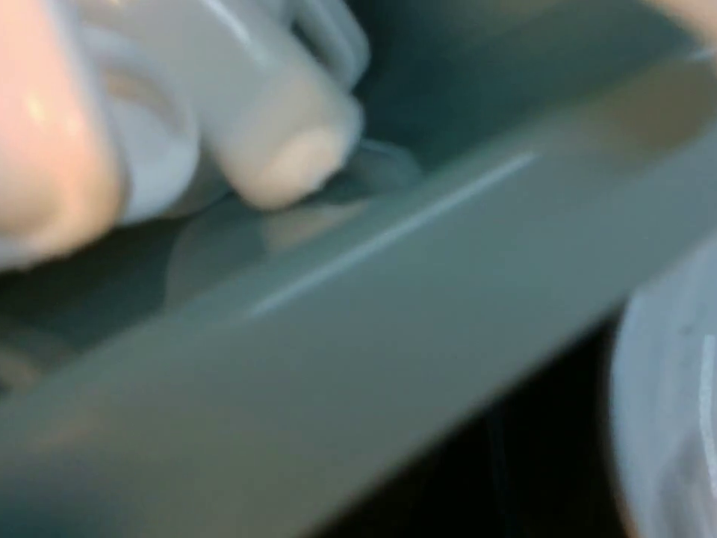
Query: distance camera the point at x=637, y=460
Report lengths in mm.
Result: Around 132 mm.
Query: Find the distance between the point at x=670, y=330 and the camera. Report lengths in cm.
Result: Around 13.7 cm.
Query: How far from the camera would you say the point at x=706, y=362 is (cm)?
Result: Depth: 14.0 cm.
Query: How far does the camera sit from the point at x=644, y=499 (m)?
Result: The point at x=644, y=499 sits about 0.131 m away.
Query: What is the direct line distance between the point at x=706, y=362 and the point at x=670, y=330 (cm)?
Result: I get 1.2 cm.
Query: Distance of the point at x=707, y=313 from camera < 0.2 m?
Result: yes
